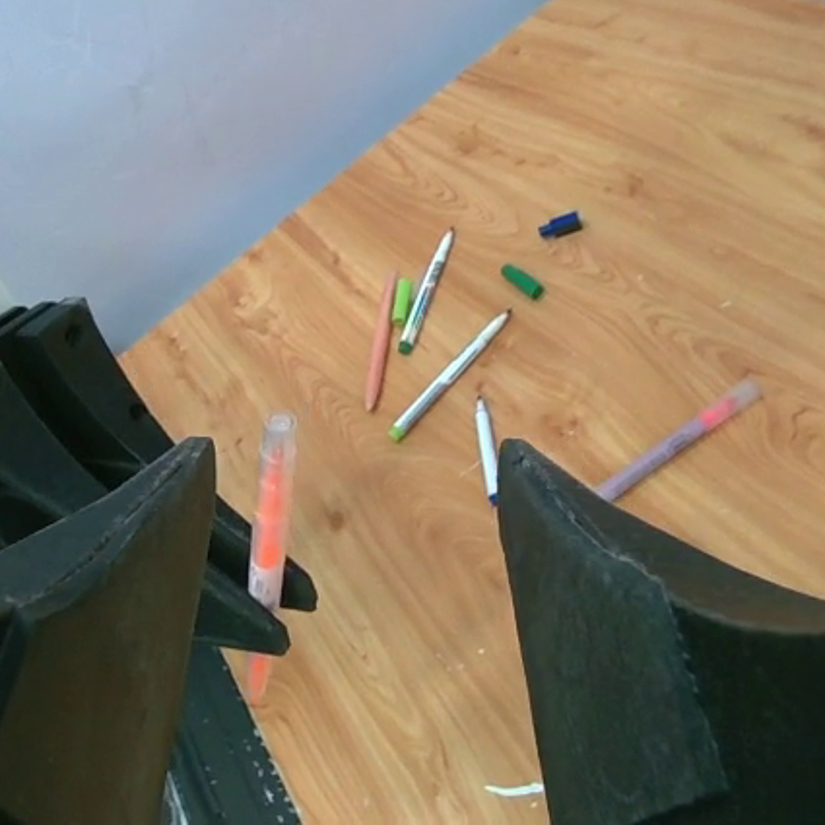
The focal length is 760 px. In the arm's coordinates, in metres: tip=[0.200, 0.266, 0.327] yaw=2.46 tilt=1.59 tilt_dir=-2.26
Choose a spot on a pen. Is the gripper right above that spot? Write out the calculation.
Pen: pixel (490, 330)
Going straight down, the gripper lands at: (609, 788)
Offset right in the image ≈ -0.022 m
Offset up in the image ≈ 0.307 m
Image right, in the arm's axes = (cos(yaw), sin(yaw)) = (cos(2.46), sin(2.46)) = (-0.777, 0.630)
Image up, in the arm's axes = (-sin(yaw), cos(yaw)) = (-0.630, -0.777)
Move = offset right * image right + offset up * image up = -0.022 * (-0.777, 0.630) + 0.307 * (-0.630, -0.777) = (-0.176, -0.252) m
New position = tip + move = (0.200, 0.266) + (-0.176, -0.252) = (0.024, 0.014) m
Length of the move = sqrt((-0.176)^2 + (-0.252)^2) = 0.307 m
Lined up (within 0.02 m)? 0.307 >= 0.02, so no
